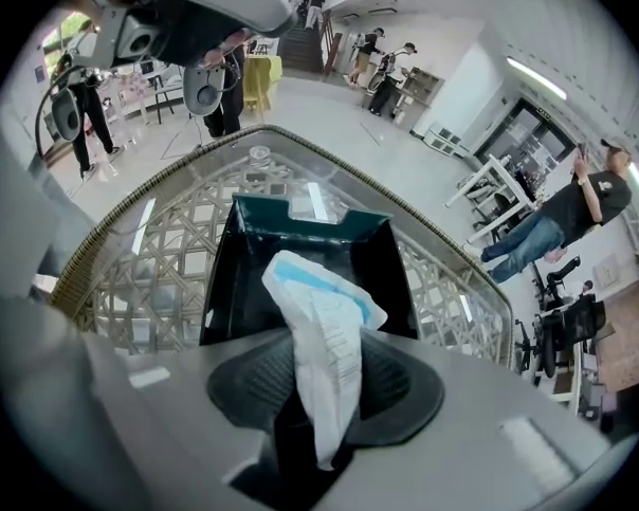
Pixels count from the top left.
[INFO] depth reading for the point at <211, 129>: 105 cm
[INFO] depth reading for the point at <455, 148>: 248 cm
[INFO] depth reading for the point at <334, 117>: 190 cm
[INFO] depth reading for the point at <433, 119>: 210 cm
